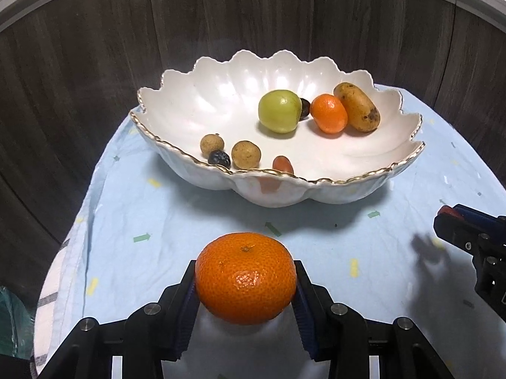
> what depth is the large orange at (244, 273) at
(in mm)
around 88 mm
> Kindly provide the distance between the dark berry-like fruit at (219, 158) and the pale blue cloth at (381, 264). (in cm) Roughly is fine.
around 16 cm
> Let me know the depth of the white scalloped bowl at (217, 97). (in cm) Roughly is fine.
around 28 cm
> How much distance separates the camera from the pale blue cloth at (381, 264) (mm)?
around 146 mm
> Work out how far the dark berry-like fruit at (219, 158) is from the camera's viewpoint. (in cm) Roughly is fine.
around 19 cm
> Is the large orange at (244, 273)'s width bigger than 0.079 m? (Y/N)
N
